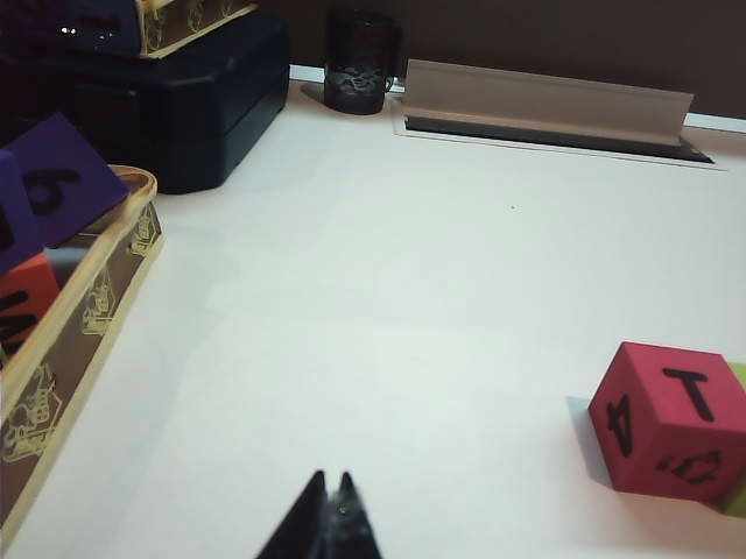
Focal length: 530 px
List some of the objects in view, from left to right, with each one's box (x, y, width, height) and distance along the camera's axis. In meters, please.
- black plastic case: [0, 12, 289, 181], 0.394 m
- brown box: [0, 165, 163, 381], 0.222 m
- orange cube: [0, 253, 59, 102], 0.249 m
- purple cube: [0, 150, 43, 125], 0.242 m
- purple cube: [6, 113, 122, 134], 0.277 m
- black mug: [324, 9, 75, 105], 0.606 m
- red cube: [589, 342, 157, 159], 0.221 m

